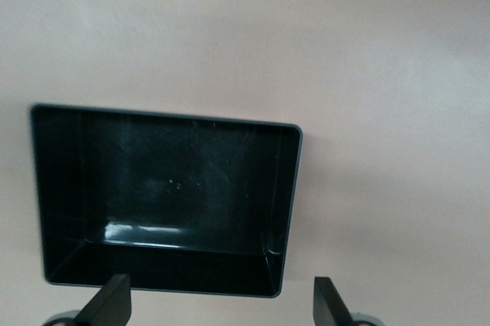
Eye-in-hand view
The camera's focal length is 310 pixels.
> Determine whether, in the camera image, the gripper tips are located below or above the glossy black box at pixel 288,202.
The gripper tips appear below the glossy black box at pixel 288,202 in the camera image.
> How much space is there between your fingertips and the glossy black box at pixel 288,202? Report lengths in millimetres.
257 millimetres from the fingertips.
